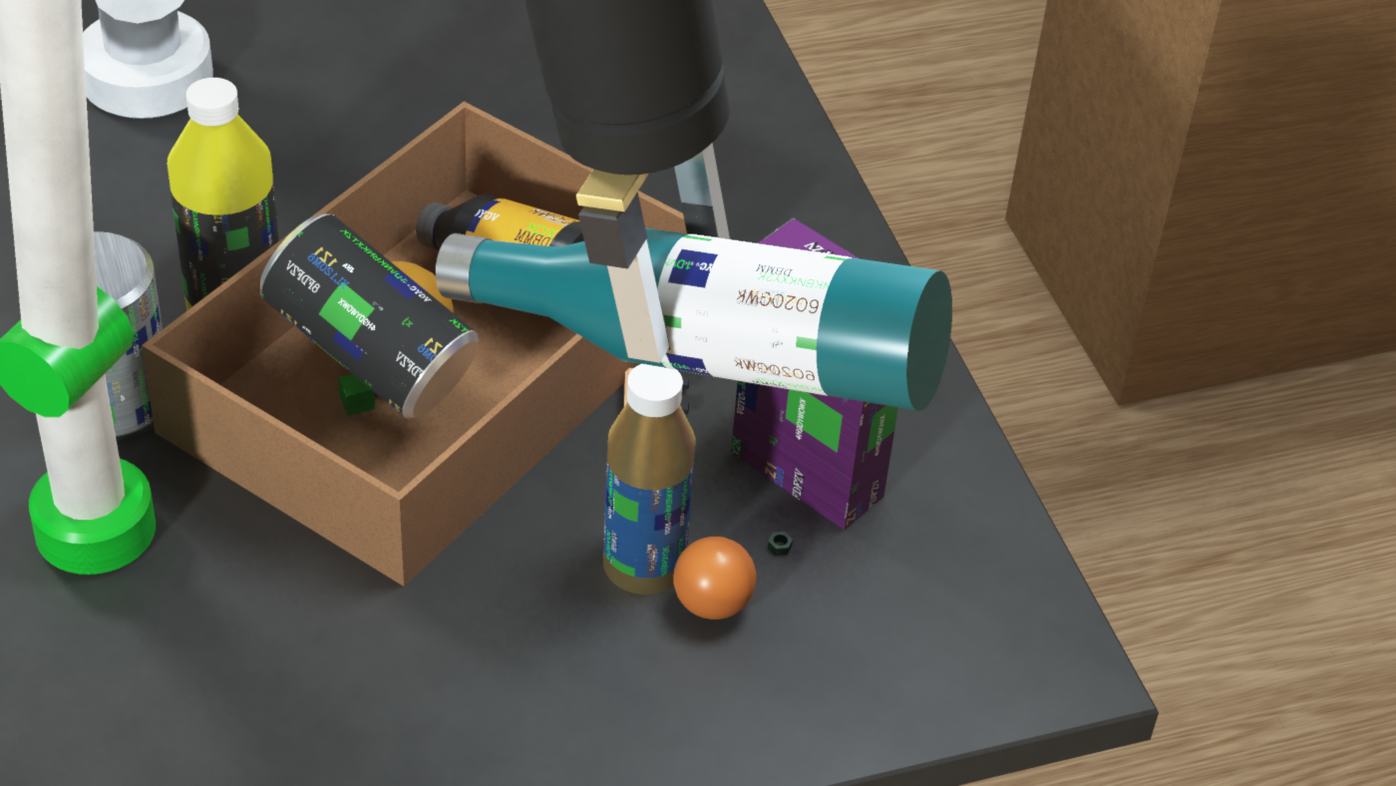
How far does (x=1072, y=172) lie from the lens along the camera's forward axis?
245.2 centimetres

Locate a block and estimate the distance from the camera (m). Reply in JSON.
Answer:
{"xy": [355, 395], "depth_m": 1.481}

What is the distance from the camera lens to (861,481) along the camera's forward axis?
4.691 feet

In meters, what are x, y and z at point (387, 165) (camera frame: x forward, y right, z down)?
(1.552, -0.201, -0.148)

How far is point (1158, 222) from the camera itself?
2.286m

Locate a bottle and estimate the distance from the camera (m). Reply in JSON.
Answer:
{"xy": [648, 483], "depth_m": 1.339}

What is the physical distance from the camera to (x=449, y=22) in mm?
1787

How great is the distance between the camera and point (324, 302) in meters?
1.403

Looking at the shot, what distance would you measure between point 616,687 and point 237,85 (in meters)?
0.603

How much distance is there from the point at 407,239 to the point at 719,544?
14.42 inches

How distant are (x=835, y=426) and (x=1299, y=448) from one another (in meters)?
1.152

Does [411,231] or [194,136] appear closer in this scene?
[194,136]

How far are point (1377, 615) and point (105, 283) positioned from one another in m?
1.346

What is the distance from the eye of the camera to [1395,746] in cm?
216.5

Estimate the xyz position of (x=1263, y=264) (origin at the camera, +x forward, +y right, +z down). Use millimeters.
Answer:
(2362, 558, -126)

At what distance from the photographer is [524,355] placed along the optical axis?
5.045 feet

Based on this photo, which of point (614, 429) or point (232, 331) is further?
point (232, 331)

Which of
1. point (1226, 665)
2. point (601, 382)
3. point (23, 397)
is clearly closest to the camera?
point (23, 397)

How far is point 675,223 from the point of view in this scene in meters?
1.537
